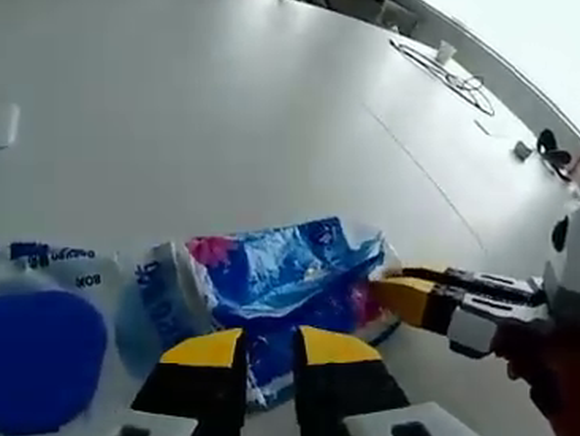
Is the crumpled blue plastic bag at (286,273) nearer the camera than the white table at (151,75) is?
yes
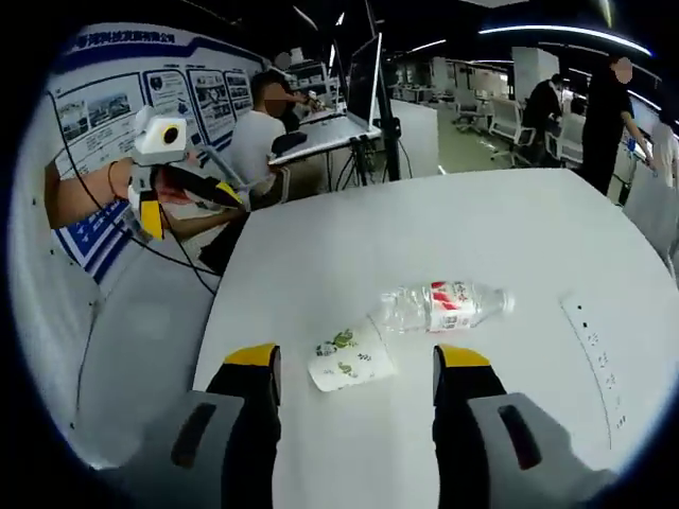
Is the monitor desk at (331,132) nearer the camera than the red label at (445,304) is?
no
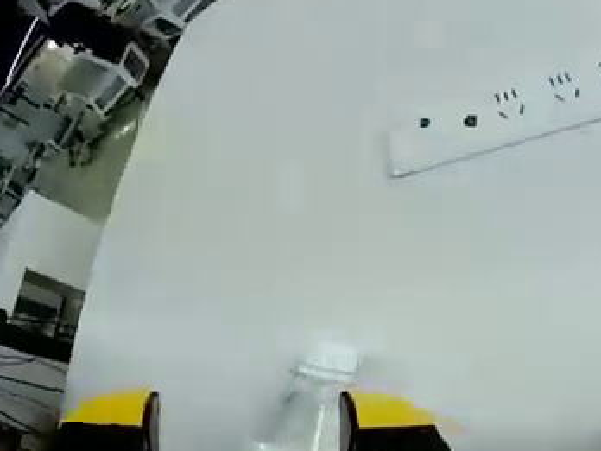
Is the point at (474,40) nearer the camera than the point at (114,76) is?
yes
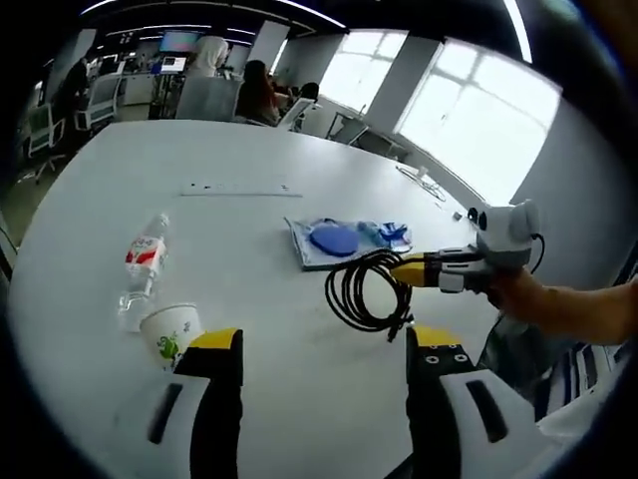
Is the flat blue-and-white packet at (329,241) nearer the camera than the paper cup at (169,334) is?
no
